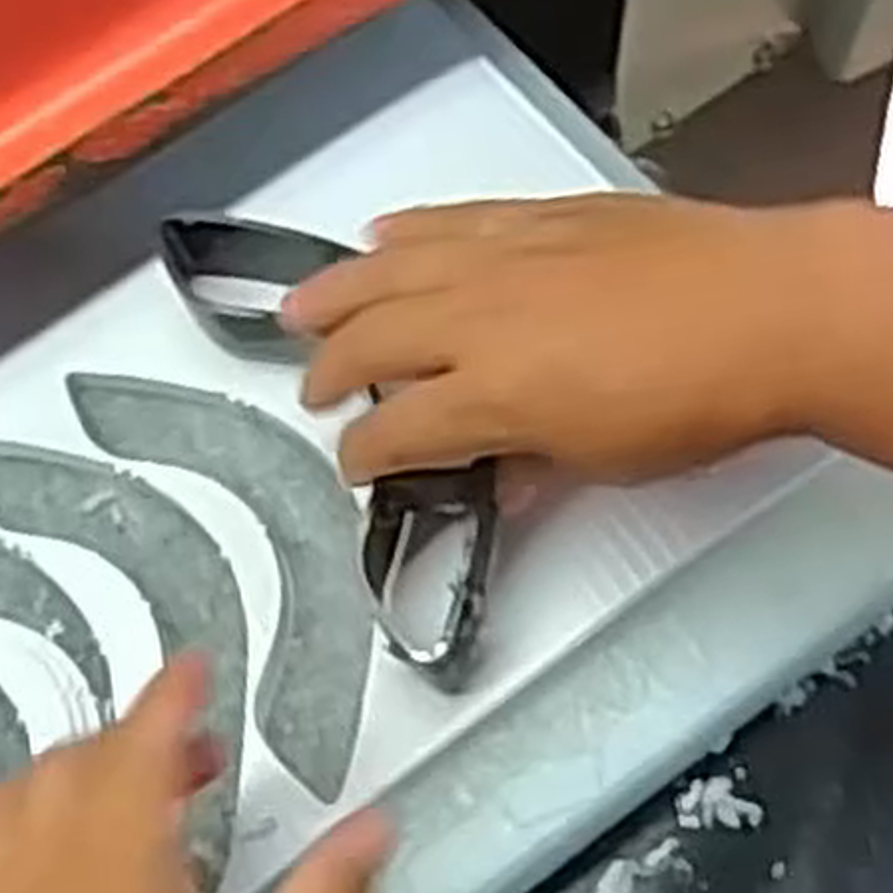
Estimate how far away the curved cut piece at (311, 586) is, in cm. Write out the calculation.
Opposite edges: (82, 374), (332, 805)
Actual size ≈ 16.1 cm
Size in pixels = √((332 - 82)² + (805 - 374)²) = 498 px
Focal length ≈ 1580 px
Depth = focal length × actual size / size in pixels = 1580 × 16.1 / 498 = 51.1 cm
